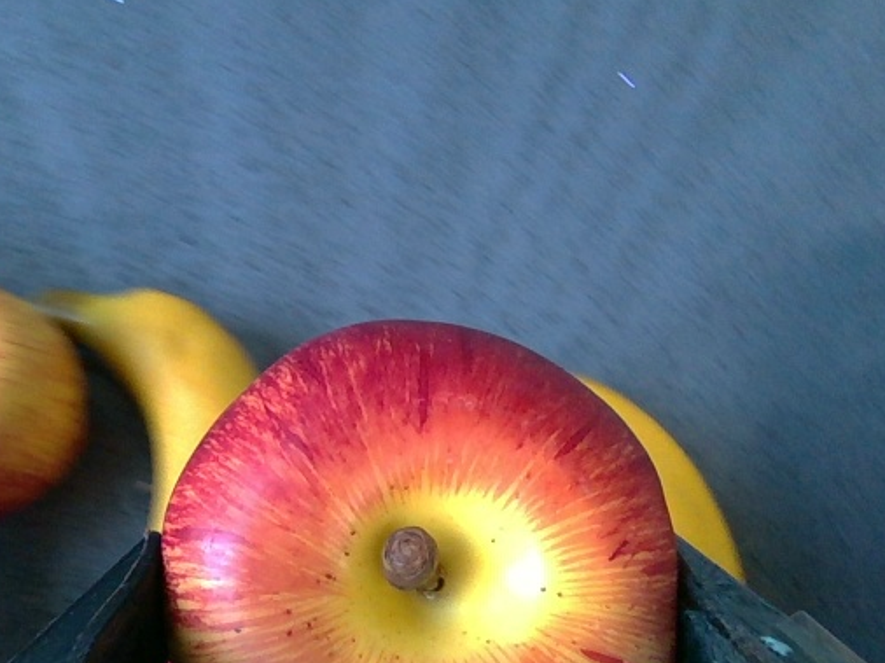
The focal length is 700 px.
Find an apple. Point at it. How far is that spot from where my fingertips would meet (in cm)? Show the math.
Where the fingertips would meet: pixel (400, 554), depth ≈ 10.2 cm
Apple: pixel (420, 539), depth ≈ 7.9 cm
Forward = object depth - fingertip depth = 7.9 - 10.2 = -2.3 cm
Right of the fingertips ≈ 0.0 cm
Down from the fingertips ≈ -0.7 cm
Total distance = √(forward² + right² + down²) = √((-2.3)² + 0.0² + (-0.7)²) = 2.4 cm
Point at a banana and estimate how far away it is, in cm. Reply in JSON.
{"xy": [175, 359], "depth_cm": 21.4}
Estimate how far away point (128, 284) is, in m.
0.29
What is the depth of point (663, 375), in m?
0.29
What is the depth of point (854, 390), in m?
0.29
